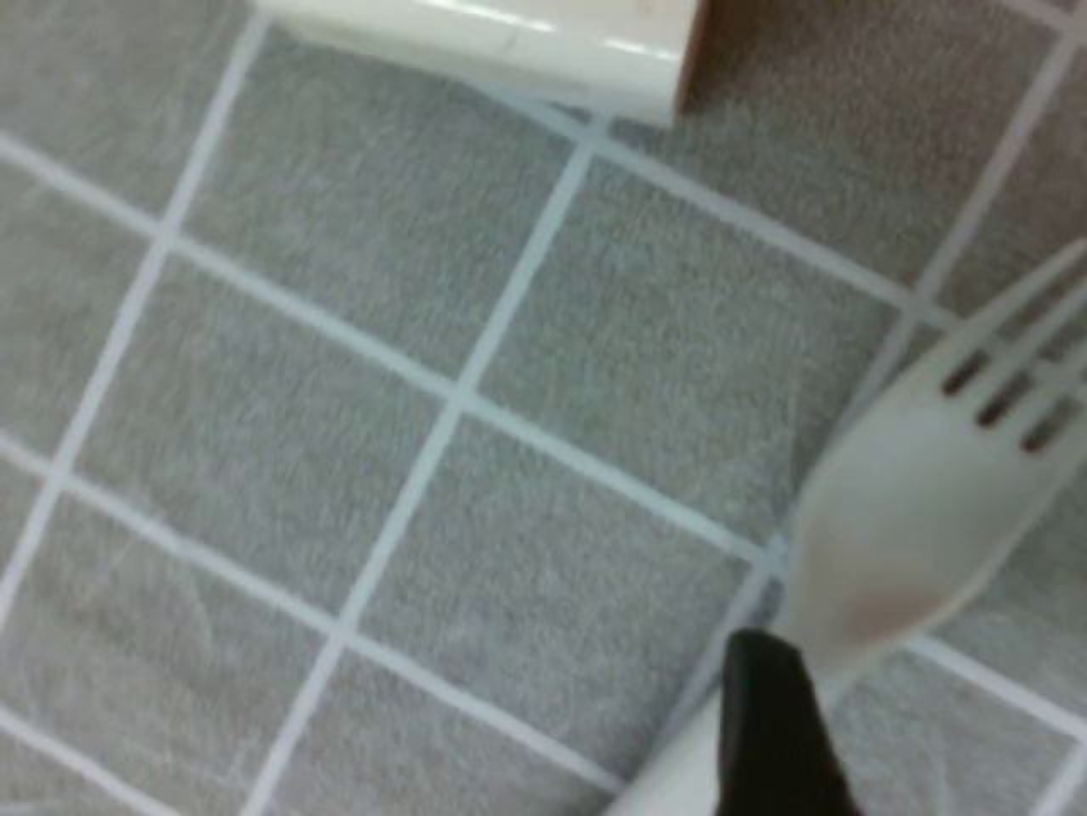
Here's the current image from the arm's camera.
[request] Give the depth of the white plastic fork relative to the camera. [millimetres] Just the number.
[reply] 136
